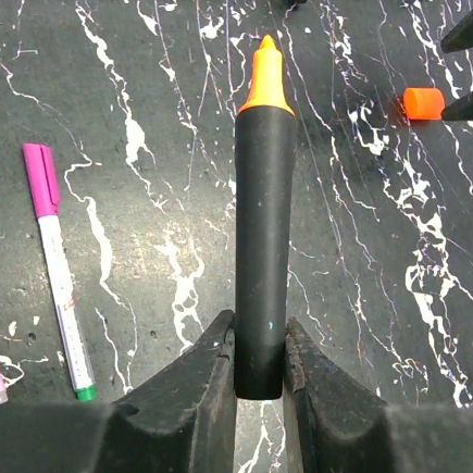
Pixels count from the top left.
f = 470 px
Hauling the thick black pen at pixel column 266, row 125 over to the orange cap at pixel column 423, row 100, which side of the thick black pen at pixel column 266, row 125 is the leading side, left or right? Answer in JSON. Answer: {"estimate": "right"}
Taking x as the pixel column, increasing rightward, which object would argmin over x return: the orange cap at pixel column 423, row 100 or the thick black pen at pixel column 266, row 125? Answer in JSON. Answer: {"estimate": "the thick black pen"}
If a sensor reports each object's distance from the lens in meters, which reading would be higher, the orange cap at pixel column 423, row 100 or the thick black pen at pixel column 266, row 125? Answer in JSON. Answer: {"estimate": "the orange cap"}
